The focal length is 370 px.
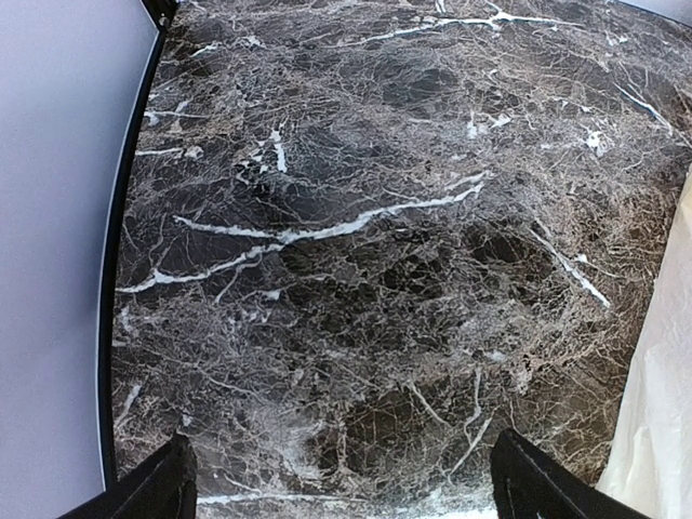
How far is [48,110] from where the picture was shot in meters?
0.217

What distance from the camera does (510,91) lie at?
0.883 feet

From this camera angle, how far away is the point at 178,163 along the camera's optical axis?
0.272 metres

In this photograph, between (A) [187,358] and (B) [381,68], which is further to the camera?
(B) [381,68]

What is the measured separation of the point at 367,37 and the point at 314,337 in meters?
0.262

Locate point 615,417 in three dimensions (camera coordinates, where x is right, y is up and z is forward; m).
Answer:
(0.200, -0.112, 0.197)

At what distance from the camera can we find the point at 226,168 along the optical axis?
26.6 centimetres

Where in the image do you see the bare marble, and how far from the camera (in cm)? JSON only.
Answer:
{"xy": [341, 487], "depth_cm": 20.3}

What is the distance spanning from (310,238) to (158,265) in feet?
0.376

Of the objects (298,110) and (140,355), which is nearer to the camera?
(140,355)

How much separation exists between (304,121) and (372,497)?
0.886 ft

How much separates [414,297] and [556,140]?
0.588 ft

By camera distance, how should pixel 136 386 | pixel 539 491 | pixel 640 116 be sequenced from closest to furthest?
1. pixel 539 491
2. pixel 136 386
3. pixel 640 116

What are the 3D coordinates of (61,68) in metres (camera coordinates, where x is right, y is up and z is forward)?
(-0.234, 0.163, 0.224)

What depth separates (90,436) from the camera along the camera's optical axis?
0.784 feet

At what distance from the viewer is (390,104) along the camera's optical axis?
10.68 inches

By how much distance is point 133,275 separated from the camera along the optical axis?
250 millimetres

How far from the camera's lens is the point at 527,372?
213 millimetres
